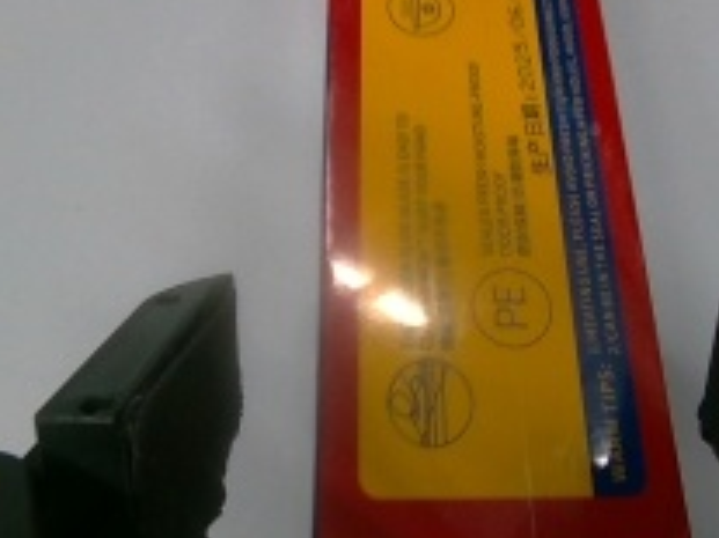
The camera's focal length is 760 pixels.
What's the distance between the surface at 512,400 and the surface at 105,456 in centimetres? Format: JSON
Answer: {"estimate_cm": 6.1}
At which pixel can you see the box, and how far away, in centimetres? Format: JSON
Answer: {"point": [488, 310], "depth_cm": 11.5}
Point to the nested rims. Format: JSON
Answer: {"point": null}
